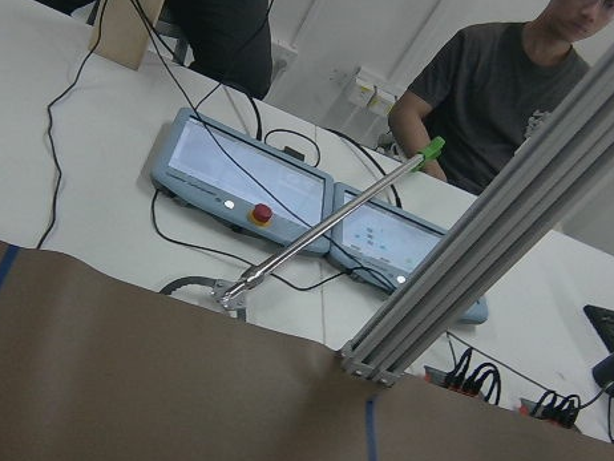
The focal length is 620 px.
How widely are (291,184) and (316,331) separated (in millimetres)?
258

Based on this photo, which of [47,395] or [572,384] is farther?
[572,384]

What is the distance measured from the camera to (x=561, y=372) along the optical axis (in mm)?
939

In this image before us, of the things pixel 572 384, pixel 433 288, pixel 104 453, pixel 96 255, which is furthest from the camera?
pixel 572 384

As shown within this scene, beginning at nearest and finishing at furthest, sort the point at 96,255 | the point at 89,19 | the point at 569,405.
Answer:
the point at 96,255 → the point at 569,405 → the point at 89,19

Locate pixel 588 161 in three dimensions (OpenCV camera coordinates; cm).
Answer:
(21.9, -5.4, 49.5)

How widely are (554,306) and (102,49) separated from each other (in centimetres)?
86.4

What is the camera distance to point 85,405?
494mm

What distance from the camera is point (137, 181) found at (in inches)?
33.67

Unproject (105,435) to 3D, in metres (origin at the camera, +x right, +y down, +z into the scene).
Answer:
(-0.162, 0.165, 0.485)

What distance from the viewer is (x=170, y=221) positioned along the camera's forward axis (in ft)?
2.727

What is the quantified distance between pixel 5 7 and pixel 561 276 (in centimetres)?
105.6

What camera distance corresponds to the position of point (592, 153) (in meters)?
0.492

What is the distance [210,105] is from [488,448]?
0.670m

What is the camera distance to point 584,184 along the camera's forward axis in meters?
0.505

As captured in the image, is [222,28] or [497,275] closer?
[497,275]

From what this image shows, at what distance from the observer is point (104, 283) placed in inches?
22.93

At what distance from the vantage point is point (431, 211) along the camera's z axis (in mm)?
1048

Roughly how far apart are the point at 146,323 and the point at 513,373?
559 mm

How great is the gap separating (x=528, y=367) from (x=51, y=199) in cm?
70.5

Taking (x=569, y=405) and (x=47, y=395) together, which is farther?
(x=569, y=405)

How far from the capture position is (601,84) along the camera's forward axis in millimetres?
466

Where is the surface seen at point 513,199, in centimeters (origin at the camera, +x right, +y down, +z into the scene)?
(17.2, -2.5, 52.5)
